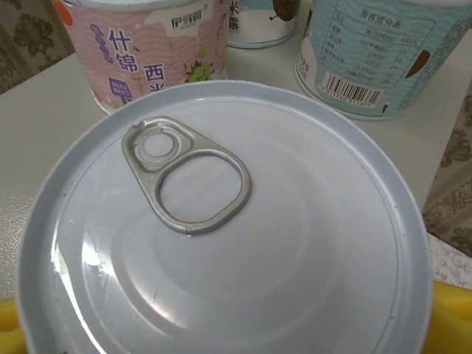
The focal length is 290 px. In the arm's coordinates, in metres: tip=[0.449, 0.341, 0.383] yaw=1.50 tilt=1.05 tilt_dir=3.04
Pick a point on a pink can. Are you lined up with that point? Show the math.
Pink can: pixel (148, 44)
Spot straight below the gripper: (241, 286)
Error right in the image ≈ -0.037 m
Error up in the image ≈ 0.079 m
Image right, in the arm's axes = (cos(yaw), sin(yaw)) = (cos(1.50), sin(1.50)) = (0.071, 0.997)
Image up, in the arm's axes = (-sin(yaw), cos(yaw)) = (-0.997, 0.071)
Move = error right * image right + error up * image up = -0.037 * (0.071, 0.997) + 0.079 * (-0.997, 0.071) = (-0.081, -0.031) m
Goal = tip + move = (0.449, 0.341) + (-0.081, -0.031) = (0.368, 0.310) m
Distance to move = sqrt((-0.081)^2 + (-0.031)^2) = 0.087 m
Lined up (within 0.02 m)? 0.087 >= 0.02, so no
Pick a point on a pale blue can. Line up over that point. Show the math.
Pale blue can: pixel (376, 60)
Spot straight below the gripper: (241, 286)
Error right in the image ≈ 0.061 m
Error up in the image ≈ 0.092 m
Image right, in the arm's axes = (cos(yaw), sin(yaw)) = (cos(1.50), sin(1.50)) = (0.071, 0.997)
Image up, in the arm's axes = (-sin(yaw), cos(yaw)) = (-0.997, 0.071)
Move = error right * image right + error up * image up = 0.061 * (0.071, 0.997) + 0.092 * (-0.997, 0.071) = (-0.087, 0.067) m
Goal = tip + move = (0.449, 0.341) + (-0.087, 0.067) = (0.362, 0.408) m
Distance to move = sqrt((-0.087)^2 + 0.067^2) = 0.110 m
Lined up to begin with (within 0.02 m)? 0.110 >= 0.02, so no
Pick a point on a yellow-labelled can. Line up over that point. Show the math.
Yellow-labelled can: pixel (222, 244)
Spot straight below the gripper: (241, 286)
Error right in the image ≈ -0.007 m
Error up in the image ≈ 0.011 m
Image right, in the arm's axes = (cos(yaw), sin(yaw)) = (cos(1.50), sin(1.50)) = (0.071, 0.997)
Image up, in the arm's axes = (-sin(yaw), cos(yaw)) = (-0.997, 0.071)
Move = error right * image right + error up * image up = -0.007 * (0.071, 0.997) + 0.011 * (-0.997, 0.071) = (-0.011, -0.006) m
Goal = tip + move = (0.449, 0.341) + (-0.011, -0.006) = (0.438, 0.335) m
Distance to move = sqrt((-0.011)^2 + (-0.006)^2) = 0.013 m
Lined up to begin with (within 0.02 m)? 0.013 < 0.02, so yes
